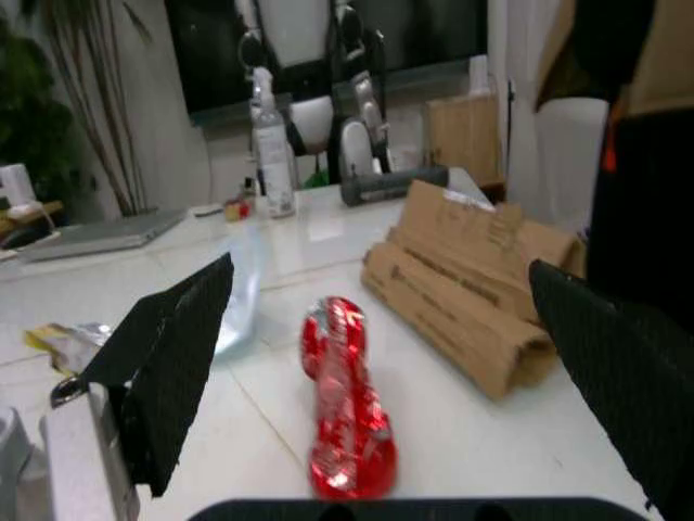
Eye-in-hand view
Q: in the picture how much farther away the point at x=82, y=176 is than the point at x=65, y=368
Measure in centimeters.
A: 240.4 centimetres
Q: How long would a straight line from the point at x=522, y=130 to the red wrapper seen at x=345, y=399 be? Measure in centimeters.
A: 196.5 centimetres
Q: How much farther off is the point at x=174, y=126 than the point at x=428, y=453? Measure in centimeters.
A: 232.7 centimetres
